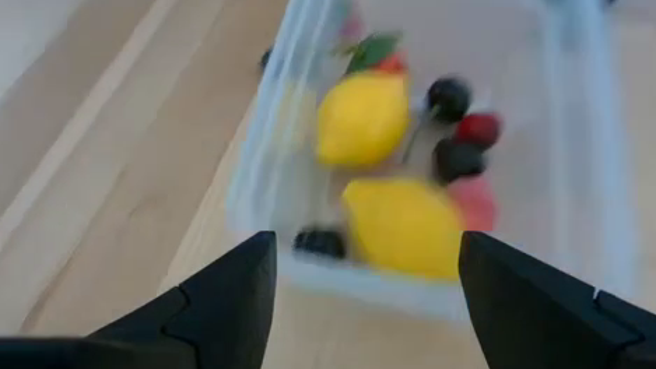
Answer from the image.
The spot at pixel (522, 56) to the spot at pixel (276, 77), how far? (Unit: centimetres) Around 15.5 cm
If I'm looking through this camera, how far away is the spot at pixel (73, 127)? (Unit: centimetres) Around 24.5 cm
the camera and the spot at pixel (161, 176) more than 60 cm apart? No
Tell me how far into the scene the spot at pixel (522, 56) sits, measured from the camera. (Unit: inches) Around 11.2 in
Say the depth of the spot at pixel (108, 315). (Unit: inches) Around 7.9 in
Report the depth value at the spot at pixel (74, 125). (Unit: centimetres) Around 24.6 cm
